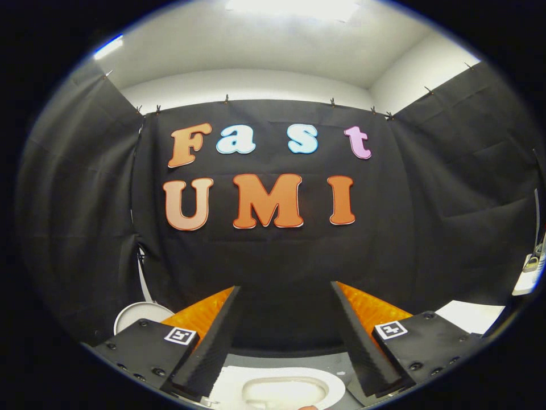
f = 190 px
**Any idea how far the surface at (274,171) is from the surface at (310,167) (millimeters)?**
Straight-line distance, the surface at (274,171) to the surface at (310,167): 232 mm.

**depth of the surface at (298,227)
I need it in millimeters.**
In camera coordinates, the surface at (298,227) has a depth of 1079 mm.

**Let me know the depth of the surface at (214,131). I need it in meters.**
The range from the camera to the surface at (214,131) is 1.163 m.

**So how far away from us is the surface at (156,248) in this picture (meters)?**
The estimated depth of the surface at (156,248) from the camera is 1.051 m.

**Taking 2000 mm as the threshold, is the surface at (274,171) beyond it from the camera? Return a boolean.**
false

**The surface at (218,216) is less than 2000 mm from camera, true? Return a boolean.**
true

